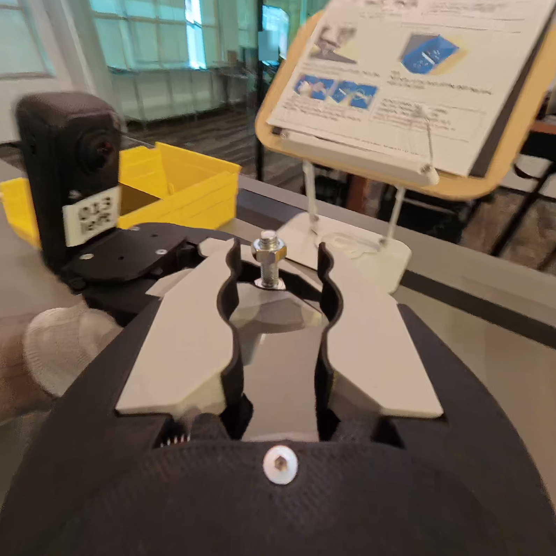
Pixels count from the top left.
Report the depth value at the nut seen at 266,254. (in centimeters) The nut seen at 266,254 sits 14.0 centimeters from the camera.
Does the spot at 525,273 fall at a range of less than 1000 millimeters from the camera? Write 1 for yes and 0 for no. 1
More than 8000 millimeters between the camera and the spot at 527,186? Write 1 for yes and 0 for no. 0
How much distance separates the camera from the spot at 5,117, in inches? From the viewpoint of this photo, the spot at 5,117 is 147.3 inches away.
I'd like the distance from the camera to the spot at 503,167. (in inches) The spot at 503,167 is at a depth of 12.1 inches.
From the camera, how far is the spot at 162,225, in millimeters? In this image, the depth of the spot at 162,225 is roughly 205 millimeters.
